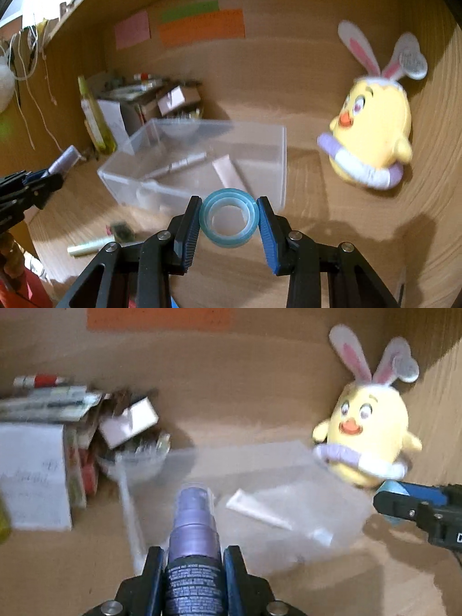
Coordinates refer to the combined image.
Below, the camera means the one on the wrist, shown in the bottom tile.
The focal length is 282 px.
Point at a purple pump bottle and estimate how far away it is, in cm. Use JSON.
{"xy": [195, 601], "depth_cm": 9.2}
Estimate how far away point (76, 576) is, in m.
0.26
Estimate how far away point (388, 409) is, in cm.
35.1
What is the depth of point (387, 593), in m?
0.25
